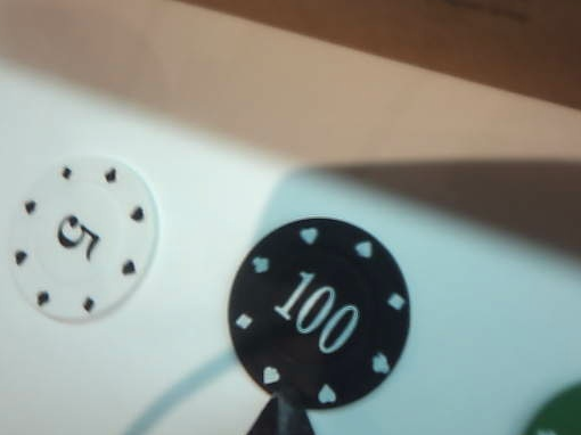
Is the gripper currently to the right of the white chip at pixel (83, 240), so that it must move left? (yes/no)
Yes.

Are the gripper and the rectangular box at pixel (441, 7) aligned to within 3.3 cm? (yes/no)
No.

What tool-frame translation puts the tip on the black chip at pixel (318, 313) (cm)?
Right by 0.5 cm; up by 0.4 cm; forward by 1.8 cm.

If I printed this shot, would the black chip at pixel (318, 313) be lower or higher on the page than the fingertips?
Higher.

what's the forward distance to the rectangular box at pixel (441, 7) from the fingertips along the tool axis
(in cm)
3.8 cm.

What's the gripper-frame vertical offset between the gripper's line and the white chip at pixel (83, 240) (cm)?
Up by 0.8 cm.

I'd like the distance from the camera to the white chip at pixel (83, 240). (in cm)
12.4 cm.

